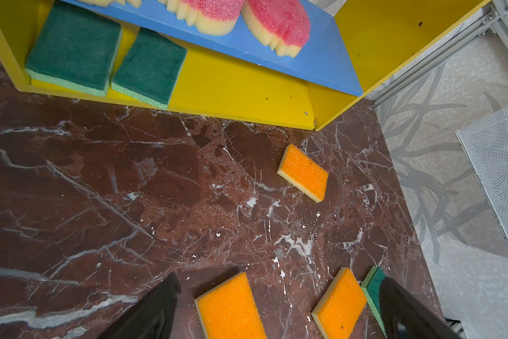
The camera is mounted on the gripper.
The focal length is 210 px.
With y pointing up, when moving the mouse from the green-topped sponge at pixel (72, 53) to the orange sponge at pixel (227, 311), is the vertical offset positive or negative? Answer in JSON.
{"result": "negative"}

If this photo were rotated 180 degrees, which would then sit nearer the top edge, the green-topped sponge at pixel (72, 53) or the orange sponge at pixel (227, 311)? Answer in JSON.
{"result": "the orange sponge"}

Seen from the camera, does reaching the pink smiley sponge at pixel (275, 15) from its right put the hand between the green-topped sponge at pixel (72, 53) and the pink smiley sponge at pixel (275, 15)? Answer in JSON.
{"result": "no"}

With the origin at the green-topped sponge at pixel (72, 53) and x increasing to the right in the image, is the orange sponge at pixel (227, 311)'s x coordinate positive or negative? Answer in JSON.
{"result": "positive"}

